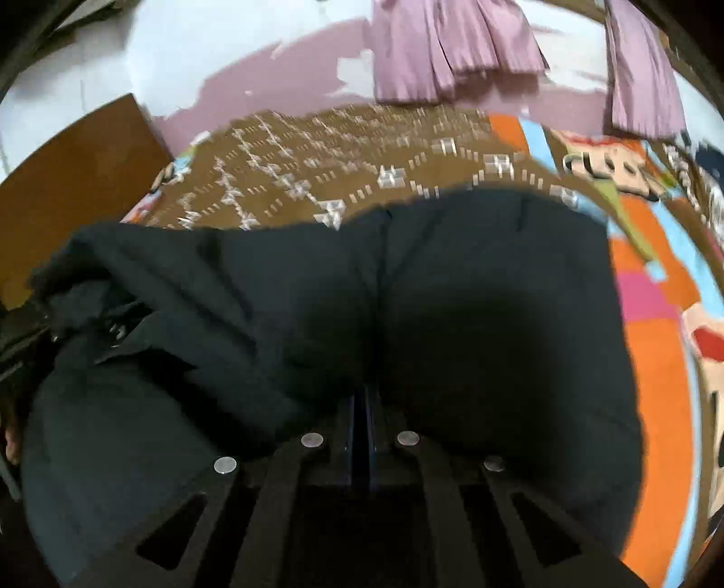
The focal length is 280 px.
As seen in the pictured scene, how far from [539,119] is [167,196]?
3.390 ft

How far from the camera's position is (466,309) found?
0.339 ft

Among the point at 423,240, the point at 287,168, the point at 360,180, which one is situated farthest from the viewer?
the point at 287,168

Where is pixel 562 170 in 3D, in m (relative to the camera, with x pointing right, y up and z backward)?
(0.385, 0.272, -0.363)

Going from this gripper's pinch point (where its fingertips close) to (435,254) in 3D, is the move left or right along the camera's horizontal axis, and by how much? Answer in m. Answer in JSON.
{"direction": "right", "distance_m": 0.034}

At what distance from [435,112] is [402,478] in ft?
2.216

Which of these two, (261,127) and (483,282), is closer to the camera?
(483,282)

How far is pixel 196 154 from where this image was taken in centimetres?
55.6

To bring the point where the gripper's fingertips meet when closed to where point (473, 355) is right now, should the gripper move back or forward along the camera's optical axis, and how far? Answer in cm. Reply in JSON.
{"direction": "back", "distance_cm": 3.2}

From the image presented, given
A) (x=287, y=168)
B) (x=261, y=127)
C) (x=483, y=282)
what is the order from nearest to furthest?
1. (x=483, y=282)
2. (x=287, y=168)
3. (x=261, y=127)

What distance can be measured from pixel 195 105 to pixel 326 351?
120.3 centimetres

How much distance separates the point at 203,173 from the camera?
495 millimetres

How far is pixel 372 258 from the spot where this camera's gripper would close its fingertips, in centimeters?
6.7

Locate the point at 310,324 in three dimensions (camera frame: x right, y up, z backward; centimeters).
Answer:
(-2.1, -0.4, -12.4)

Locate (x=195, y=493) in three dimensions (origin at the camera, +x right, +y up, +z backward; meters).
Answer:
(-0.040, -0.044, -0.050)

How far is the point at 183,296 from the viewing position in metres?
0.131

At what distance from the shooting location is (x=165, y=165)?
86.4cm

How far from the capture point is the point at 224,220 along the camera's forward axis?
0.289 m

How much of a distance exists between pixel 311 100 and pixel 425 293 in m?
0.911

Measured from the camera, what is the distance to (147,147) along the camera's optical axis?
746 millimetres

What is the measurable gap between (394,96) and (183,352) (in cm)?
81.0

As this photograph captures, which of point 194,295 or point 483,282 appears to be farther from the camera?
point 194,295

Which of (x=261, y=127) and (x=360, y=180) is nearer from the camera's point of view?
(x=360, y=180)

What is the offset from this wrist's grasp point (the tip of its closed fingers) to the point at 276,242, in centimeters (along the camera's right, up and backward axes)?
(-4.8, 7.9, -2.4)

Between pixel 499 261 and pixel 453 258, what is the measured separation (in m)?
0.021

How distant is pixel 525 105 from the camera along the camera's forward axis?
20.61 inches

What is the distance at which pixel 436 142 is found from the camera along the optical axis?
25.7cm
